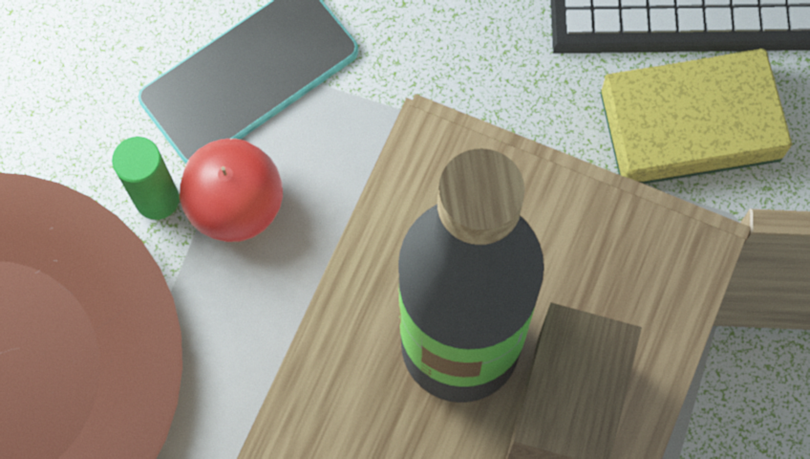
How far is the phone near [247, 74] to the cylinder near [145, 177]? No need to be exact. Around 13 centimetres.
How much distance separates the camera from the cylinder near [145, 177]? No need to be exact. It's about 86 centimetres away.
Which lies at the greater depth: the bottle near [469, 280] or the sponge near [695, 117]? I'd go with the sponge.
Let me check the distance from the sponge near [695, 117] to the bottle near [469, 280]. No need to be exact. It comes to 43 centimetres.
How far apart are the surface at [321, 419] and the surface at [325, 304] in real space, point to point? No need to be exact. Around 6 centimetres.
